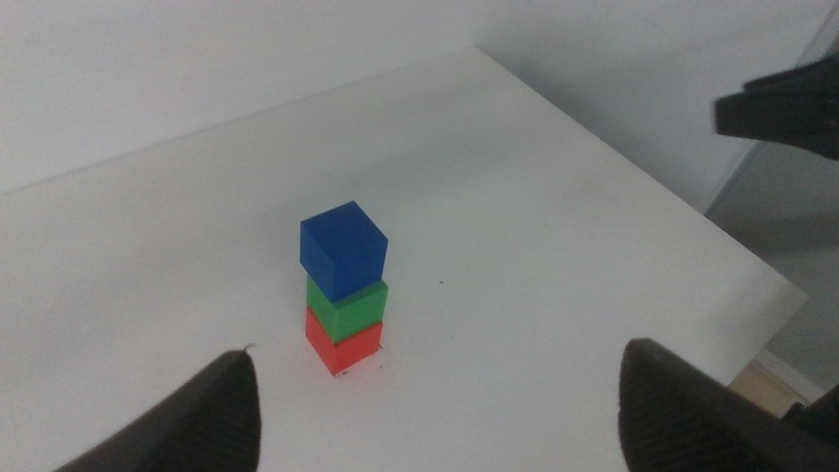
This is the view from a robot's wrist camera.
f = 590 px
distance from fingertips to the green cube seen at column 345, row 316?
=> 37.1 cm
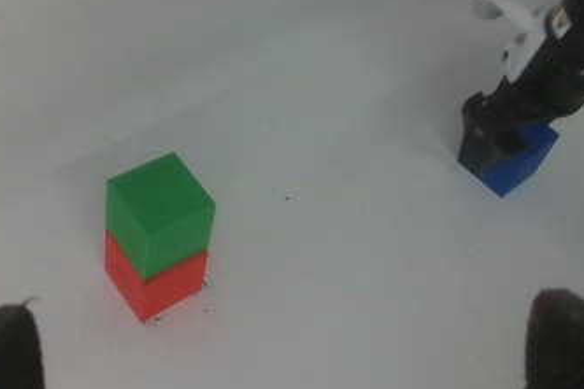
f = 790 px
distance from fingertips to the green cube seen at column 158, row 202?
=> 36.6 cm
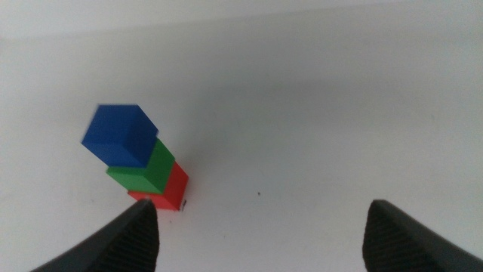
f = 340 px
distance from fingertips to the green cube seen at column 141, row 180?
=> 28.8 cm
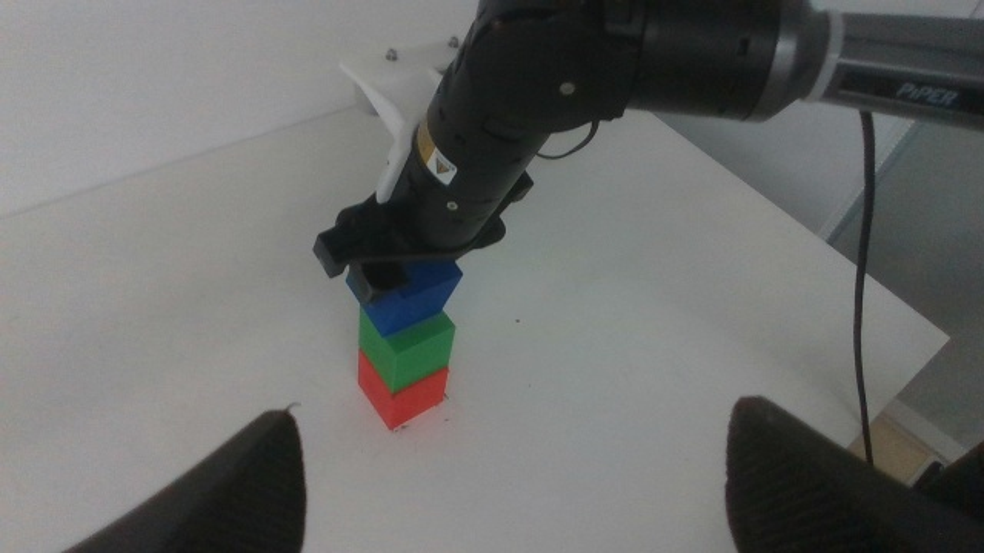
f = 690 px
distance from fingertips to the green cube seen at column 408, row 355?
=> 36.5 cm
